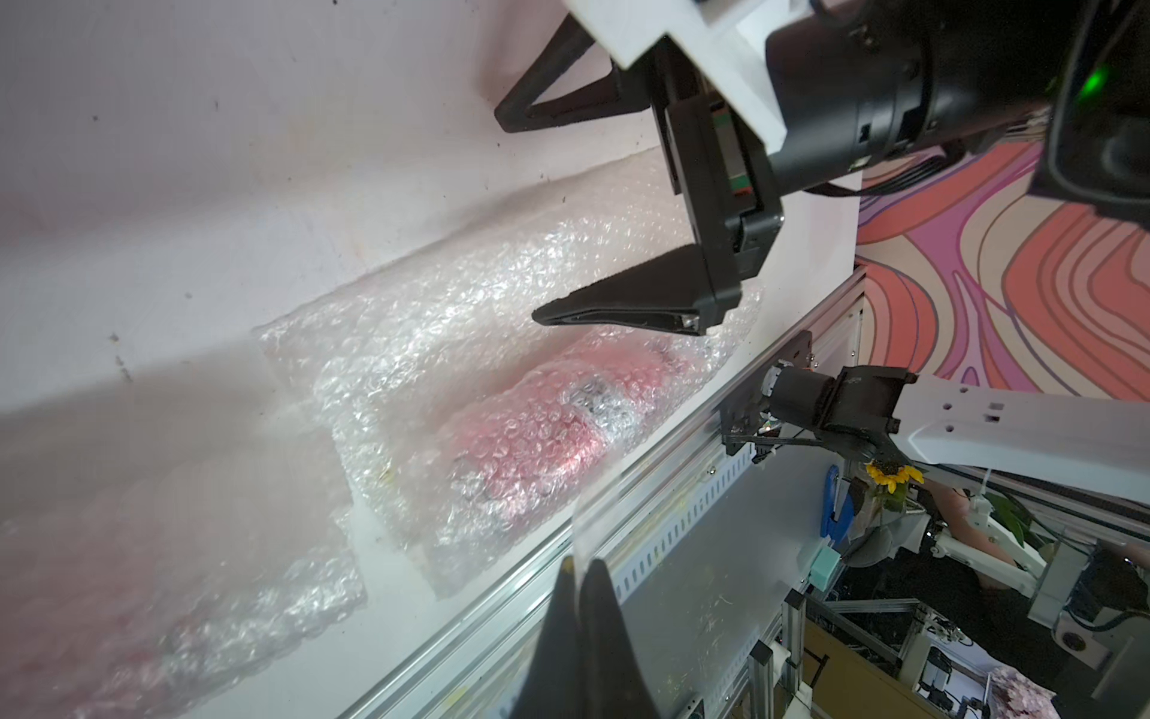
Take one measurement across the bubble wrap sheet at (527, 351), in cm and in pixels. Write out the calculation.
Physical span ≈ 14.5 cm
Opposite edges: (449, 238), (603, 459)
Apparent span = sqrt((603 - 449)^2 + (459 - 238)^2) = 269 px
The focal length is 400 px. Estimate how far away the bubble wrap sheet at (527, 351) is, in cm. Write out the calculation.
Depth = focal length * physical span / apparent span = 400 * 14.5 / 269 = 21.6 cm
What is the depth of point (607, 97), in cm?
20.1
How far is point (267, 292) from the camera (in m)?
0.17
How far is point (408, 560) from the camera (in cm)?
24.0
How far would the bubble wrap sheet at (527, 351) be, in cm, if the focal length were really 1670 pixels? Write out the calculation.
Depth = focal length * physical span / apparent span = 1670 * 14.5 / 269 = 90.0 cm
